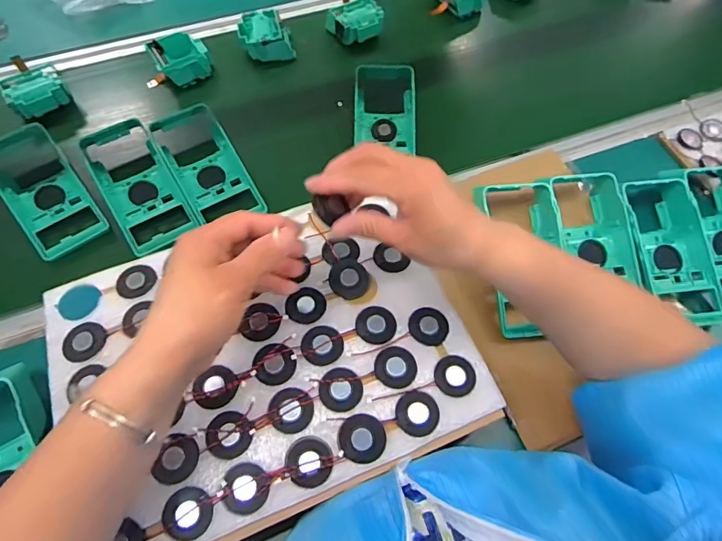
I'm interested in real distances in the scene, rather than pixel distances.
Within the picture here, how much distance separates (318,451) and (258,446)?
0.149 feet

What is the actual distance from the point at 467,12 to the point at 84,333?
30.64 inches

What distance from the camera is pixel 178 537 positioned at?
31.3cm

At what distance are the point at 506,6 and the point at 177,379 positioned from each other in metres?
0.89

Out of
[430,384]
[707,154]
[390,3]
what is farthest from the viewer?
[390,3]

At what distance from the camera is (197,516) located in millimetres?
321

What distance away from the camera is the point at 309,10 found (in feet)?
2.51

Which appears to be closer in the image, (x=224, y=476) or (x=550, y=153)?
(x=224, y=476)

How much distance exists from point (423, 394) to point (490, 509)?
10.1cm

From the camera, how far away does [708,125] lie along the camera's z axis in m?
0.65

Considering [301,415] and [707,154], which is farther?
[707,154]

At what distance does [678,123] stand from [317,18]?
58.0 cm

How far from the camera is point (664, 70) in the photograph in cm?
104.5

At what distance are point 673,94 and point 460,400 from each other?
106.6cm

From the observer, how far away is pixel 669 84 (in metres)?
1.05

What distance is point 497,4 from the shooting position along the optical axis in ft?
2.80

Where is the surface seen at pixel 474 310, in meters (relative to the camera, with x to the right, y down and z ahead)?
(0.125, 0.044, 0.502)

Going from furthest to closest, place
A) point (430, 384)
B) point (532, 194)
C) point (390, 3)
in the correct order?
point (390, 3) → point (532, 194) → point (430, 384)

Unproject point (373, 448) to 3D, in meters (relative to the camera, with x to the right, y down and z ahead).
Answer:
(0.009, 0.133, 0.339)

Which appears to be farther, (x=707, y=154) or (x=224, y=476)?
(x=707, y=154)

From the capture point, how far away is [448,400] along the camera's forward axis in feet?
1.20

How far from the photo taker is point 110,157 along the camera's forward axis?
2.006 ft

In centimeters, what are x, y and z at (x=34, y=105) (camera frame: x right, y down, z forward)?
(-46.3, -23.3, 64.6)
